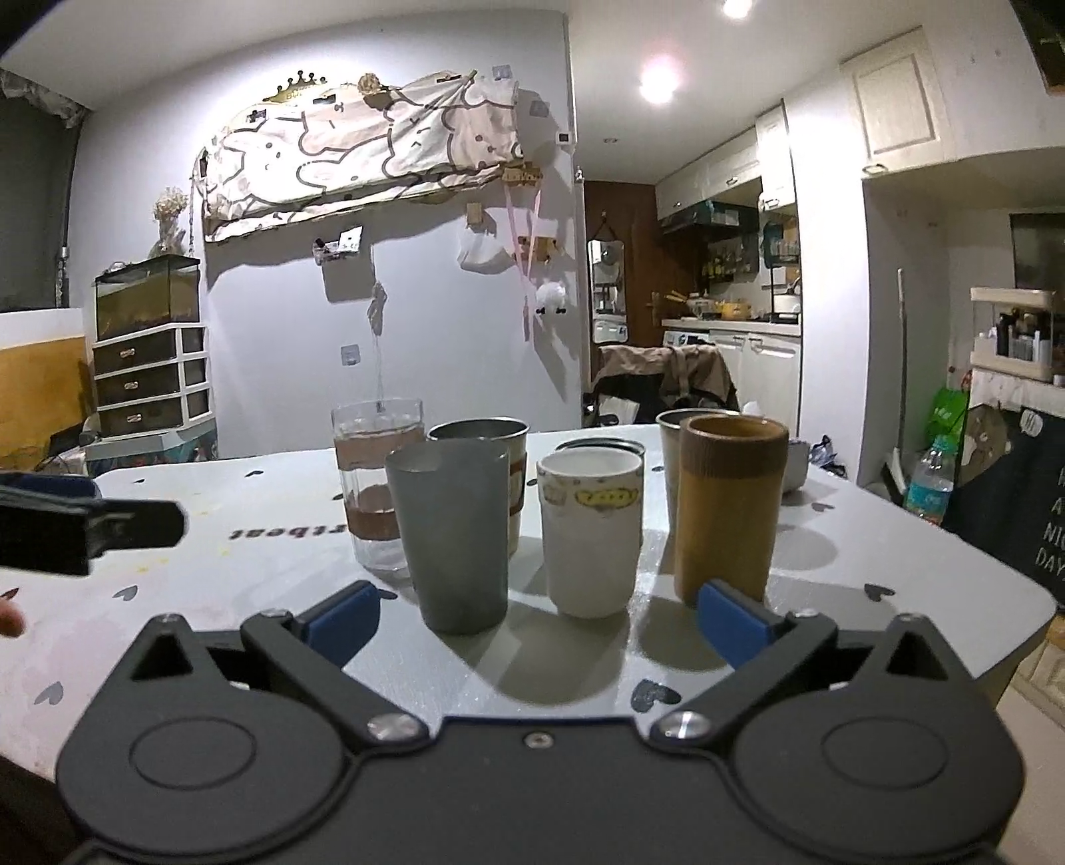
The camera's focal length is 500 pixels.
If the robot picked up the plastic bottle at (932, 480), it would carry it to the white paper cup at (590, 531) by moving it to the left in the frame.
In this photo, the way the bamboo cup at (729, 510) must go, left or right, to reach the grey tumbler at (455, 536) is left.
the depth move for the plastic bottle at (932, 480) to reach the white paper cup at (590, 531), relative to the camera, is closer
